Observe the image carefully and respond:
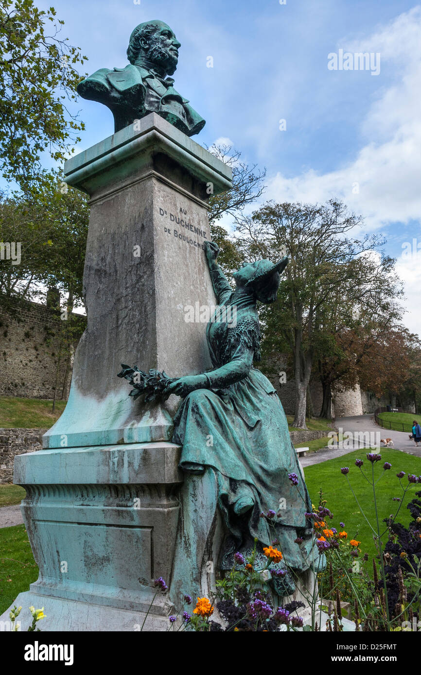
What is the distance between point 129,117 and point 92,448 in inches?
103

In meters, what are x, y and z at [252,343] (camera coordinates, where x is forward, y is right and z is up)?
(3.38, 0.28, -0.04)

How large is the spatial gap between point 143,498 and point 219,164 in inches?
104

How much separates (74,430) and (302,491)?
1.51 metres

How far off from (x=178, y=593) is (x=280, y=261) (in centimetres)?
212

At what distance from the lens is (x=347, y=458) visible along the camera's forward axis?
1502 cm

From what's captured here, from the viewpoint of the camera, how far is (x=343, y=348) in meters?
33.2

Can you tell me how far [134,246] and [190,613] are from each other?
224cm

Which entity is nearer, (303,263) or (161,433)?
(161,433)

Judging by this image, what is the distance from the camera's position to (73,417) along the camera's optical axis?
11.2 feet

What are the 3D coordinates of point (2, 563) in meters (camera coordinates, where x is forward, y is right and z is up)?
(5.89, -2.43, -2.63)

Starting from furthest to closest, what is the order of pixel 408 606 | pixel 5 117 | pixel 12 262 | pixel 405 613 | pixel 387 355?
pixel 387 355 > pixel 12 262 > pixel 5 117 > pixel 405 613 > pixel 408 606

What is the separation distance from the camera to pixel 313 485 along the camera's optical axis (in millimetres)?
9844

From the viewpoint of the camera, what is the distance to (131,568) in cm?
270

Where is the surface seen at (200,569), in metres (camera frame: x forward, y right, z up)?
(2.56, -0.05, -1.18)

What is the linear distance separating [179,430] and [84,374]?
1029 millimetres

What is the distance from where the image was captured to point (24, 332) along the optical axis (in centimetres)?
2627

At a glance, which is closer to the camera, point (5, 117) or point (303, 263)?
point (5, 117)

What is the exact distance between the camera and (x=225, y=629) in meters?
2.03

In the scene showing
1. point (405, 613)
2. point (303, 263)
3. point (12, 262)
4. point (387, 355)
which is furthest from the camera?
point (387, 355)

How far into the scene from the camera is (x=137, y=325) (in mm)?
3260

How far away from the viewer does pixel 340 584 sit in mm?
3334
